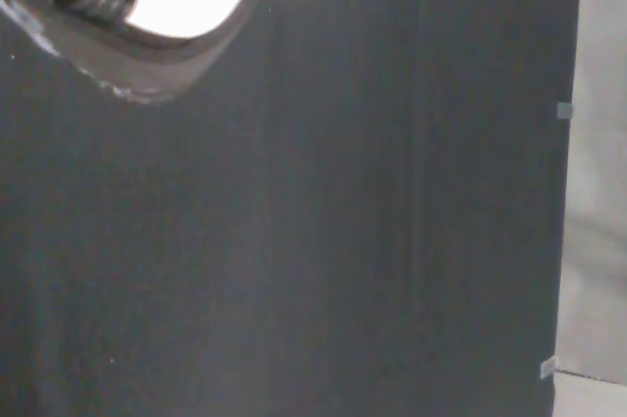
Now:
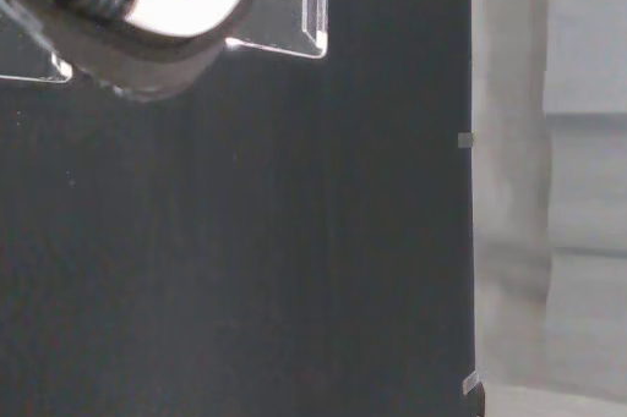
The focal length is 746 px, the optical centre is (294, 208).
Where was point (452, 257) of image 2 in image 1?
[540, 232]
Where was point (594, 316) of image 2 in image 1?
out of view
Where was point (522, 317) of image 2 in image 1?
[606, 307]
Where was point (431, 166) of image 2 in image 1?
[526, 134]
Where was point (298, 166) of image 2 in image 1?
[388, 115]
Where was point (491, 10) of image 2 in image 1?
out of view
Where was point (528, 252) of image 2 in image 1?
[619, 239]
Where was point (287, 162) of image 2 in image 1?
[378, 108]
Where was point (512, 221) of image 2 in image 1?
[604, 206]
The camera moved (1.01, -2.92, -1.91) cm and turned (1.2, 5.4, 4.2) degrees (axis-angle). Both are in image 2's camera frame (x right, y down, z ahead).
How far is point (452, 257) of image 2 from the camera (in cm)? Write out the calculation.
Same point in image 1: (540, 232)
Lens distortion: small
Without the rotation = (540, 232) rotated by (-1.2, -5.4, -4.2) degrees = (466, 232)
Disparity in y = 232 − 257 = -25 px
Pixels from centre = 232 − 208 = 24 px
Depth = (focal length × move down − pixels from centre × move ahead) / disparity = (746 × (-2.92) − 24 × (-1.91)) / (-25) = (-2178.32 − (-45.84)) / (-25) = -2132.48 / (-25) = 85.3 cm
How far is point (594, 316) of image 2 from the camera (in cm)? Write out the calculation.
Same point in image 1: out of view, so can't triangulate
Estimated depth ≈ 108.0 cm
